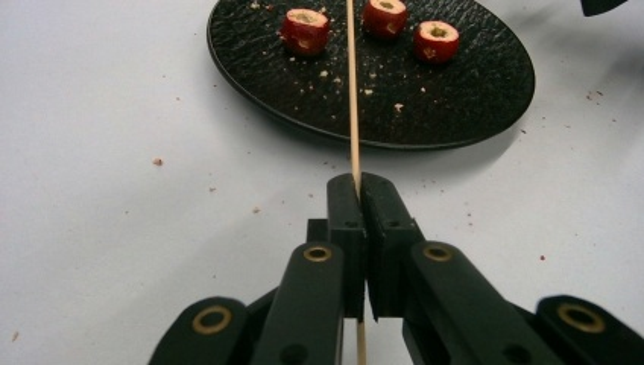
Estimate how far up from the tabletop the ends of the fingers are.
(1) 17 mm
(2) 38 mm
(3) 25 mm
2
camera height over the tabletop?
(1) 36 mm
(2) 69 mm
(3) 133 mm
3
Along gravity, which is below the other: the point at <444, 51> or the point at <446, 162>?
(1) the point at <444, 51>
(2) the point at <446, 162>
2
